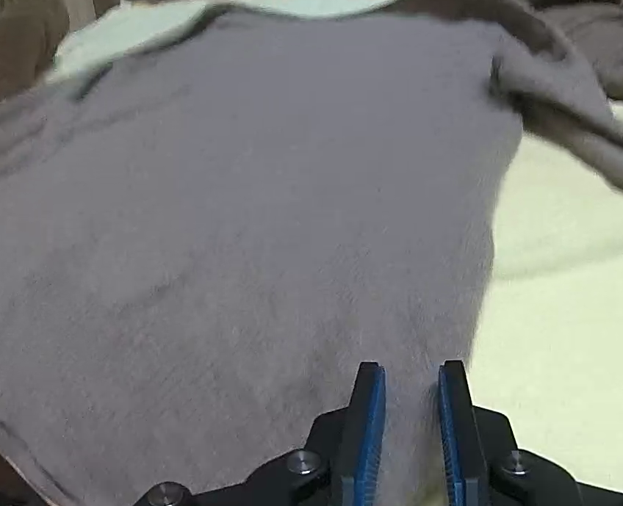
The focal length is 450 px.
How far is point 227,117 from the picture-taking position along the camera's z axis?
0.280 meters

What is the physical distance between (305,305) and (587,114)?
0.196m

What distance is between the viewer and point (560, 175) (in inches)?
8.02

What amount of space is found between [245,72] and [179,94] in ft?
0.182

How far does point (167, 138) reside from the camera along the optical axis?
27.2 centimetres

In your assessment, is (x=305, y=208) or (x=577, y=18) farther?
(x=577, y=18)

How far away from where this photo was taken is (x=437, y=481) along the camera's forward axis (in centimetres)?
10.8

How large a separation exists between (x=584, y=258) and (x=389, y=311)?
87 millimetres

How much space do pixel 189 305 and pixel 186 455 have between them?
0.193 feet

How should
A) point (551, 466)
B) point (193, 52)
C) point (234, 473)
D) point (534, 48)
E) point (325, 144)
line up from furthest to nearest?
point (193, 52) > point (534, 48) > point (325, 144) > point (234, 473) > point (551, 466)

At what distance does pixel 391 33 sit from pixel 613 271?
30.4 cm

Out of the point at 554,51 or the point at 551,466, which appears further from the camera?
the point at 554,51

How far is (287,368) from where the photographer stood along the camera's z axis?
5.44 inches

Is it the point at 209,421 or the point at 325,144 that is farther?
the point at 325,144

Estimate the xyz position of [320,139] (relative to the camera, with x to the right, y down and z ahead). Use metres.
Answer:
(0.004, -0.062, 0.242)

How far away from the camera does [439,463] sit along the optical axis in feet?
0.362

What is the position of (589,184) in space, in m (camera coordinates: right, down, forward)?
(0.139, -0.036, 0.196)

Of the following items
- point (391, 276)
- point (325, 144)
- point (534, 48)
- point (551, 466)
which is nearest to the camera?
point (551, 466)

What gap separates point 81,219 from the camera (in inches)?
8.67

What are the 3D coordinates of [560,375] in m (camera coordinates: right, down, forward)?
(0.078, 0.040, 0.125)

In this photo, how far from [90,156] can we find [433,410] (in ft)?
0.867

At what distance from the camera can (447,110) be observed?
252mm

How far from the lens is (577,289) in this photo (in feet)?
0.489
